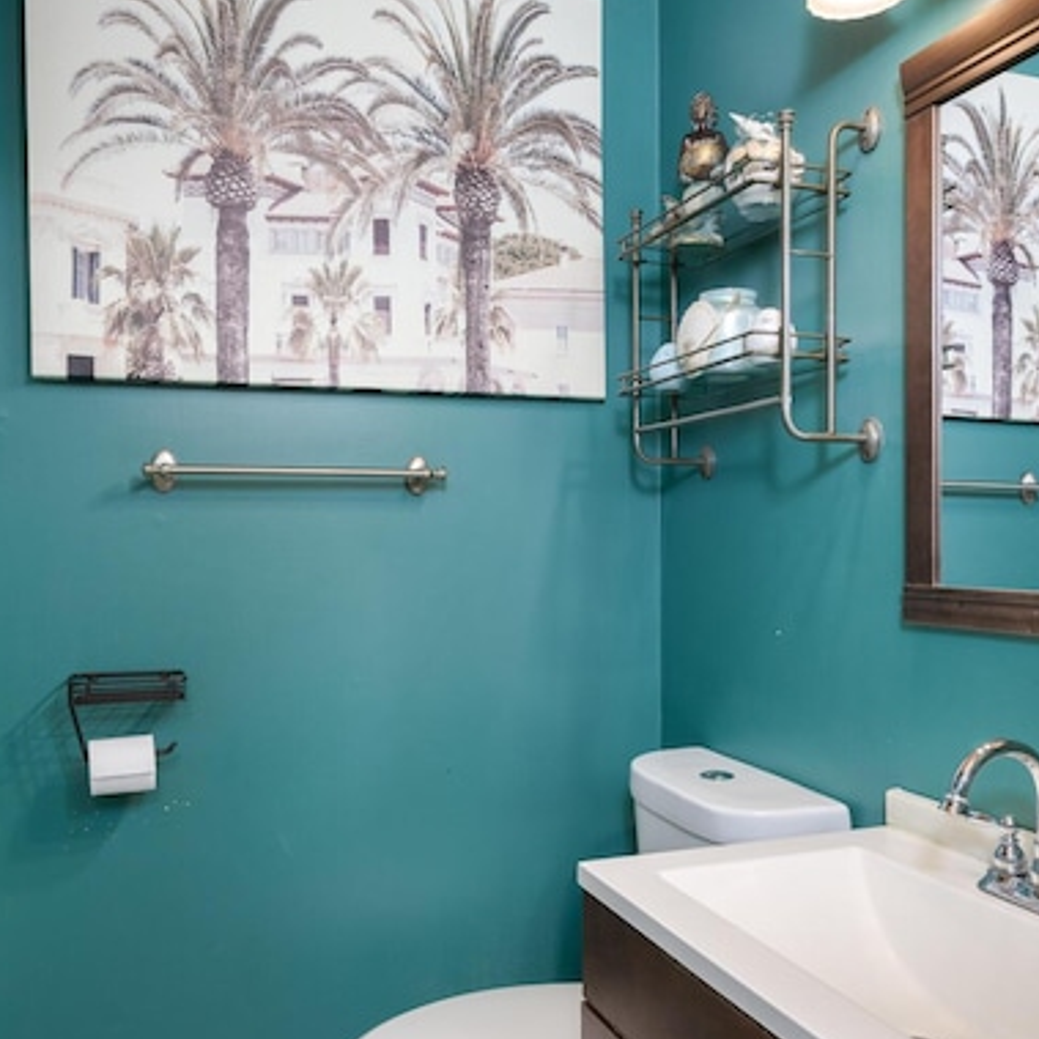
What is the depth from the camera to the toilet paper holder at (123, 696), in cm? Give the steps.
Opposite edges: (73, 731), (184, 671)
Physical span parallel to the image plane ≈ 22.4 cm
Apparent span = sqrt((184 - 73)^2 + (731 - 671)^2) = 126 px
Focal length ≈ 980 px
Depth = focal length * physical span / apparent span = 980 * 22.4 / 126 = 174.2 cm
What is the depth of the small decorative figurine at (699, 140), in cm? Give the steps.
Opposite edges: (706, 92), (689, 187)
Physical span parallel to the image plane ≈ 16.9 cm
Apparent span = sqrt((706 - 689)^2 + (187 - 92)^2) = 97 px
Depth = focal length * physical span / apparent span = 980 * 16.9 / 97 = 170.7 cm
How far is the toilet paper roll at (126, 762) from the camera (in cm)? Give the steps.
Opposite edges: (86, 765), (157, 765)
Physical span parallel to the image plane ≈ 12.1 cm
Apparent span = 157 - 86 = 71 px
Depth = focal length * physical span / apparent span = 980 * 12.1 / 71 = 167.0 cm
